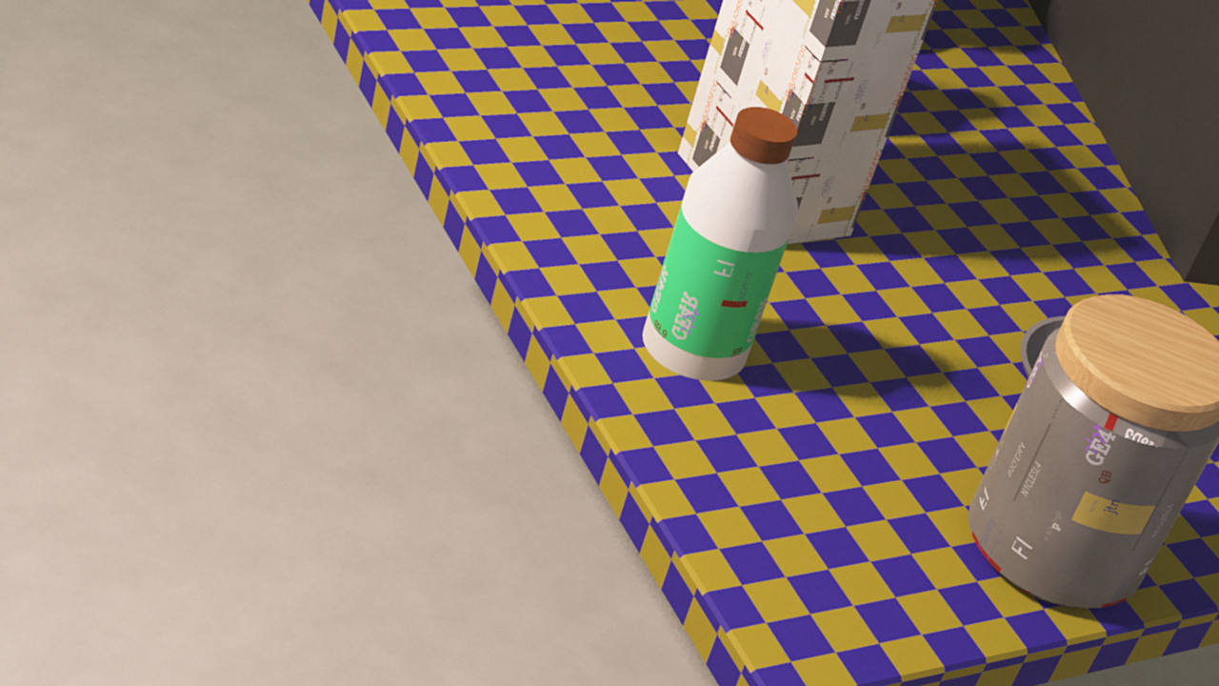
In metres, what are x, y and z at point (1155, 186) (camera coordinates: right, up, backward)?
(0.339, 0.097, -1.261)

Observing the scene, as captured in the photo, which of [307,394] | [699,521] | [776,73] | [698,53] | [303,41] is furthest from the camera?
[303,41]

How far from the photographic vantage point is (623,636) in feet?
5.67

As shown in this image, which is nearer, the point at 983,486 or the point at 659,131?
the point at 983,486

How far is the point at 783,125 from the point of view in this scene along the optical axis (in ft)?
3.21

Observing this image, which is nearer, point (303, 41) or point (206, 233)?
point (206, 233)

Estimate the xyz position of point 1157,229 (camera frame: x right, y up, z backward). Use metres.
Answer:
(0.338, 0.070, -1.254)

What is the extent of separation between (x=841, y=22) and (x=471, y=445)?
2.936 ft

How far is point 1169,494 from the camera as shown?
91.9cm

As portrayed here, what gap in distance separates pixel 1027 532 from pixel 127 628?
89.2cm

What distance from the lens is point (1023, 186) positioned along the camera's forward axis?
1262 millimetres

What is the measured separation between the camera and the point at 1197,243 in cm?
120.6

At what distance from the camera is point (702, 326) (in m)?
1.01

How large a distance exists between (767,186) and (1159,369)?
0.665ft

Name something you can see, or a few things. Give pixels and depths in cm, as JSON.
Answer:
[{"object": "jar", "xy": [1100, 452], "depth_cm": 90.3}]

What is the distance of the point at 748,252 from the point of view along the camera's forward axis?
0.99 metres

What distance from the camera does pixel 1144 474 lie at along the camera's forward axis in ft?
2.97

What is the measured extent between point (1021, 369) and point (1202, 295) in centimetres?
16.9
